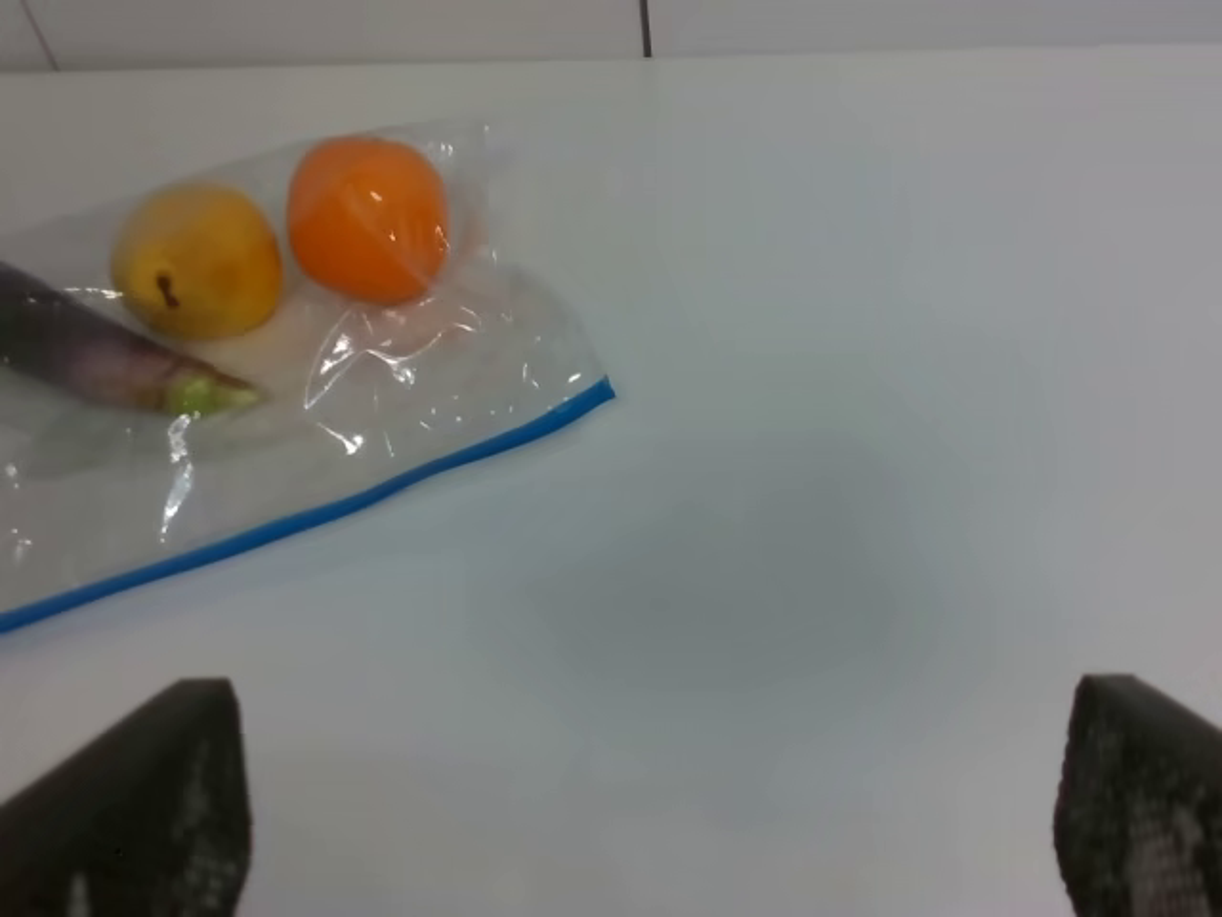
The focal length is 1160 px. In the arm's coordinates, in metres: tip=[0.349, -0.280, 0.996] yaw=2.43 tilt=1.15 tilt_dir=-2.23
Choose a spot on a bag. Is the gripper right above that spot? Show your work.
Bag: at (411, 373)
Going straight down, the gripper lands: below the picture
Offset right in the picture: about -0.110 m
Offset up in the picture: about 0.321 m
Picture right, in the arm's axes = (cos(yaw), sin(yaw)) = (cos(2.43), sin(2.43)) = (-0.757, 0.653)
Picture up, in the arm's axes = (-sin(yaw), cos(yaw)) = (-0.653, -0.757)
Move = offset right * picture right + offset up * picture up = -0.110 * (-0.757, 0.653) + 0.321 * (-0.653, -0.757) = (-0.126, -0.315) m
New position = tip + move = (0.349, -0.280) + (-0.126, -0.315) = (0.223, -0.595) m
Distance to move = sqrt((-0.126)^2 + (-0.315)^2) = 0.339 m
Lined up (within 0.02 m)? 0.339 >= 0.02, so no
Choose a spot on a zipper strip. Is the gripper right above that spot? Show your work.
Zipper strip: at (327, 512)
Going straight down, the gripper lands: below the picture
Offset right in the picture: about -0.138 m
Offset up in the picture: about 0.247 m
Picture right, in the arm's axes = (cos(yaw), sin(yaw)) = (cos(2.43), sin(2.43)) = (-0.757, 0.653)
Picture up, in the arm's axes = (-sin(yaw), cos(yaw)) = (-0.653, -0.757)
Move = offset right * picture right + offset up * picture up = -0.138 * (-0.757, 0.653) + 0.247 * (-0.653, -0.757) = (-0.057, -0.277) m
New position = tip + move = (0.349, -0.280) + (-0.057, -0.277) = (0.292, -0.557) m
Distance to move = sqrt((-0.057)^2 + (-0.277)^2) = 0.283 m
Lined up (within 0.02 m)? 0.283 >= 0.02, so no
